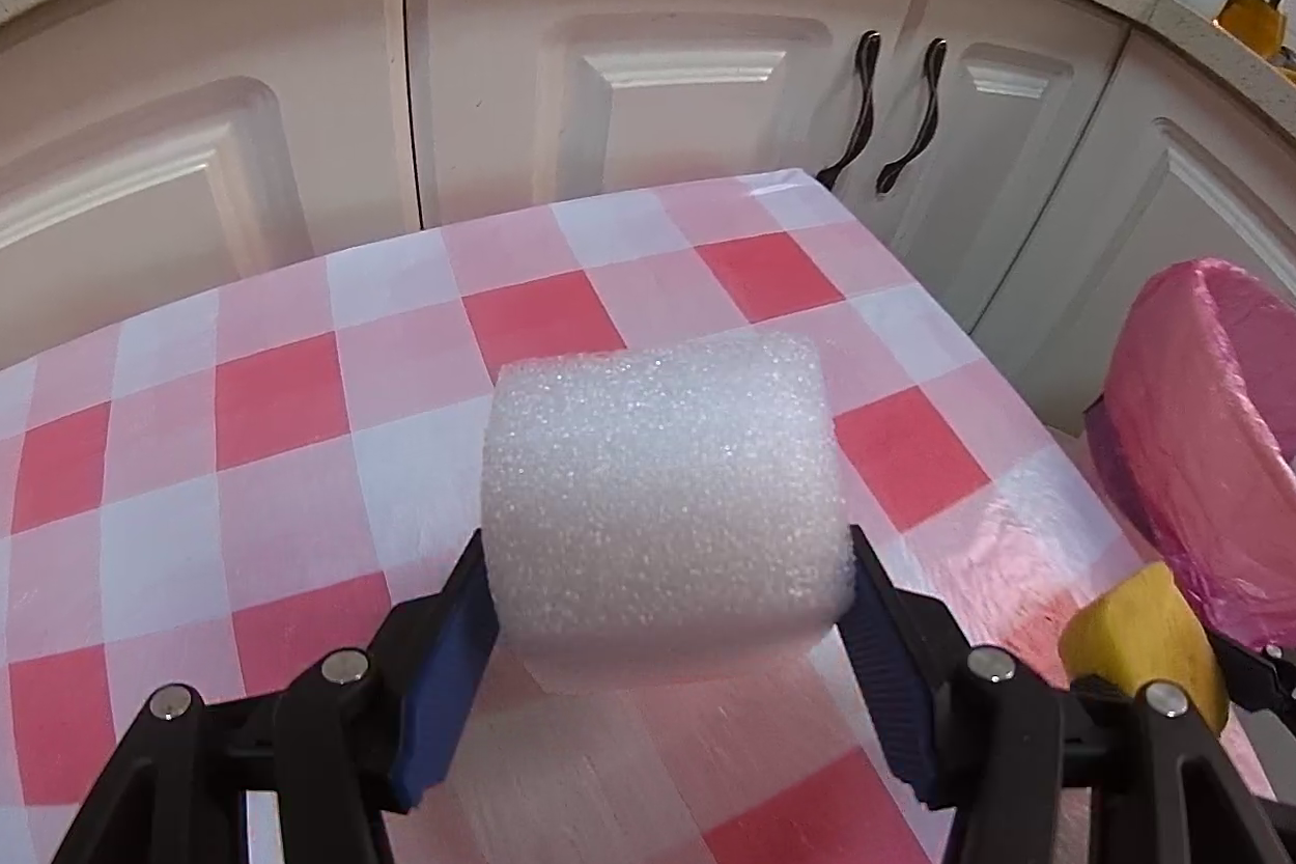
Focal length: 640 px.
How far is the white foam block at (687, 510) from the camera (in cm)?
10.5
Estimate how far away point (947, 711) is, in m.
0.067
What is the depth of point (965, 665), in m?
0.072
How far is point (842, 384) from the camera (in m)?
0.265
